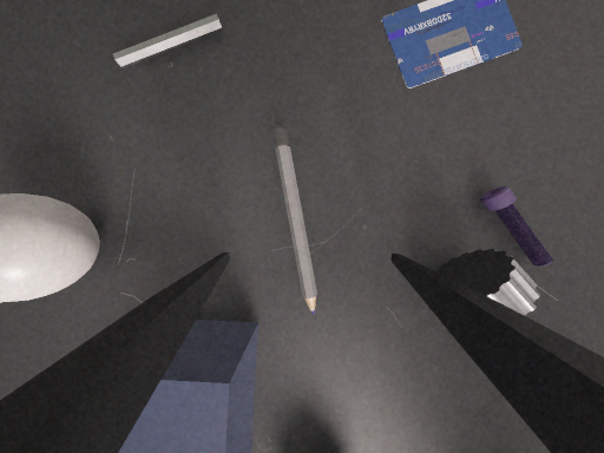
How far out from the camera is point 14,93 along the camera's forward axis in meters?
0.149

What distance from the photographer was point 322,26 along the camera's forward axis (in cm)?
14.9

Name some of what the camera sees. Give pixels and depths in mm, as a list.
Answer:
- ball (43, 245): 104 mm
- card (448, 37): 148 mm
- pencil (295, 217): 137 mm
- bolt (516, 224): 135 mm

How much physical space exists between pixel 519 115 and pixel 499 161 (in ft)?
0.116

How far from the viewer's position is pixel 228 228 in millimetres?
147

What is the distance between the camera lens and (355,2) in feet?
0.490

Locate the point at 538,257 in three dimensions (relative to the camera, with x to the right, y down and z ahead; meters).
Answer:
(0.150, 0.020, 0.135)

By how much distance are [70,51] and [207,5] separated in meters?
0.102

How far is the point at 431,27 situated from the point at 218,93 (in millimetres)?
155

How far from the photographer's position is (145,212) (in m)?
0.147

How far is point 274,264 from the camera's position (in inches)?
5.75

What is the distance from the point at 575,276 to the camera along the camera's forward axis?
0.145 metres

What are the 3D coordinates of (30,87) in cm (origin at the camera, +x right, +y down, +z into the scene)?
(-19.1, -9.7, 14.9)

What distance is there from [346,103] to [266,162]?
0.070 m

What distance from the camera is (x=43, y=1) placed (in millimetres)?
150
